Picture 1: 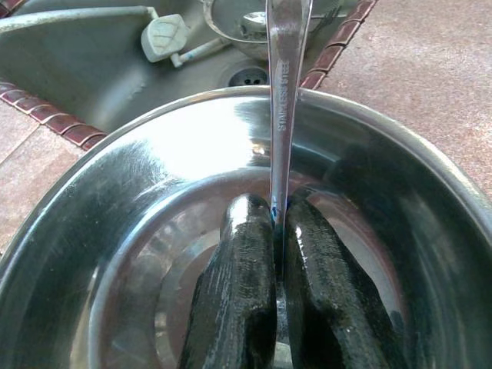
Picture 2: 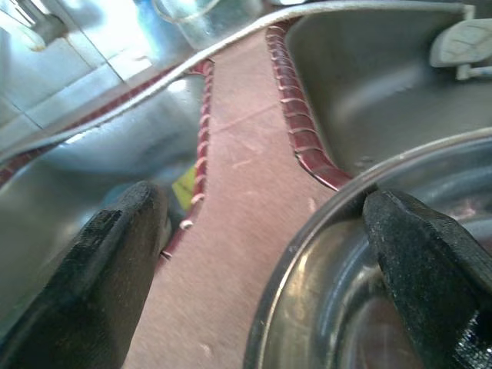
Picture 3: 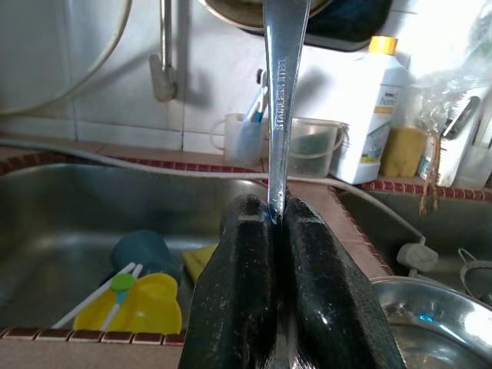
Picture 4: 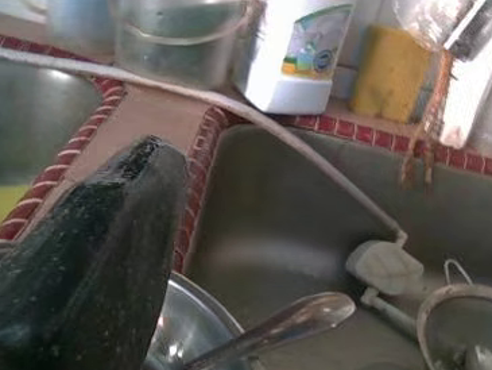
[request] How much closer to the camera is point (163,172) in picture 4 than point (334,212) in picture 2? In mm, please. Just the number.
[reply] 20
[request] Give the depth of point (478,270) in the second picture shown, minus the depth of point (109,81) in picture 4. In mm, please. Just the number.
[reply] -410
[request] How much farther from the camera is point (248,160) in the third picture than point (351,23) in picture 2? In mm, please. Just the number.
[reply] 172
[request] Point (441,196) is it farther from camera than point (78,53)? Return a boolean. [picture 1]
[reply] false
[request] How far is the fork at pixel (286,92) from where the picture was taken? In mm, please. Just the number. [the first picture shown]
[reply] 89
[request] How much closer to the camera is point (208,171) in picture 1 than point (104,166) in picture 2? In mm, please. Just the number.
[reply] 347
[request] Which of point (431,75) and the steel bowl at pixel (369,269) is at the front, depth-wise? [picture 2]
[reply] steel bowl at pixel (369,269)
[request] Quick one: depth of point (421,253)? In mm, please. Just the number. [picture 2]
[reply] 73
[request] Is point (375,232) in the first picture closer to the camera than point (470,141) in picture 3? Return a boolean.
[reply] true
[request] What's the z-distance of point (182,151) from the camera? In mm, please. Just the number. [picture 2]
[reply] 477
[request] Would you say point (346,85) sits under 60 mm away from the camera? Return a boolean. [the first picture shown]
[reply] false
